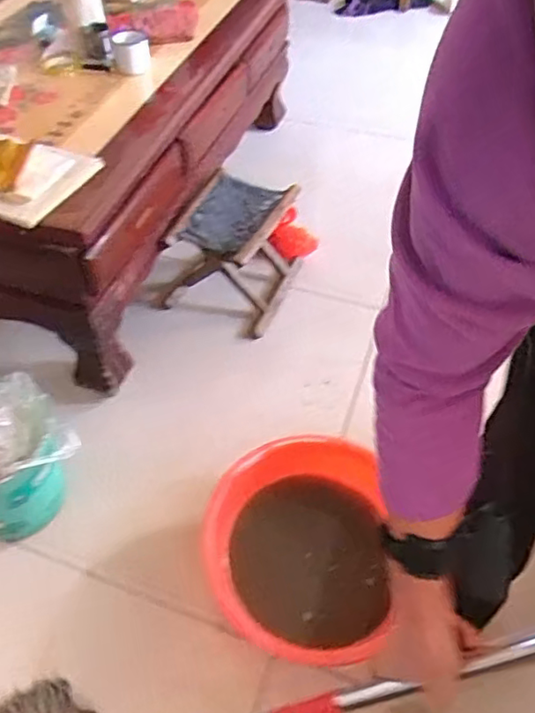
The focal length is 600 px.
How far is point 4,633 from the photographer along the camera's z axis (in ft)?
3.525

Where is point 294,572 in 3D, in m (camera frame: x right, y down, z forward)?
(0.045, 0.365, 1.058)

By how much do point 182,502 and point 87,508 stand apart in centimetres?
18.7

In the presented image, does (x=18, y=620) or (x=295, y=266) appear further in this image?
(x=295, y=266)

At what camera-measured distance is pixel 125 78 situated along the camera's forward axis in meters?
1.349

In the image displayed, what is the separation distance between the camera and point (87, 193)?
1.042 metres

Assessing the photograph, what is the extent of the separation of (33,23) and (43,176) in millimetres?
784

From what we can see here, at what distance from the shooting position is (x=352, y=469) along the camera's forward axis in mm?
1208

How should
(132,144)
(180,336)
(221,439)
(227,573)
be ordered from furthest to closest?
(180,336), (221,439), (132,144), (227,573)

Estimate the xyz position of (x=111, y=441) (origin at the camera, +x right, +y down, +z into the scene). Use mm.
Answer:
(-327, 175, 1266)

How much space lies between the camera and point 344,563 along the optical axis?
1.072 metres

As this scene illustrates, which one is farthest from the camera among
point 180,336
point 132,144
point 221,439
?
point 180,336

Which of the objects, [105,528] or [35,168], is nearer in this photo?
[35,168]

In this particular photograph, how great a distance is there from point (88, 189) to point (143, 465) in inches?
22.37

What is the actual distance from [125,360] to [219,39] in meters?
0.838

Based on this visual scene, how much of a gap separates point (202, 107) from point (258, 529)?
923 mm

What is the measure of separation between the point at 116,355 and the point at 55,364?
0.226 meters

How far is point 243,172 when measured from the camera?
1900 millimetres

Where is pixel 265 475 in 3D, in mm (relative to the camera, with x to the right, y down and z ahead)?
(-5, 226, 1177)

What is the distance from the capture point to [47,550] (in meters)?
1.122

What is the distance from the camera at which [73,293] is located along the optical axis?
109.7cm

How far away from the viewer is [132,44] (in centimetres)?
133.6

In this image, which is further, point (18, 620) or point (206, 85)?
point (206, 85)
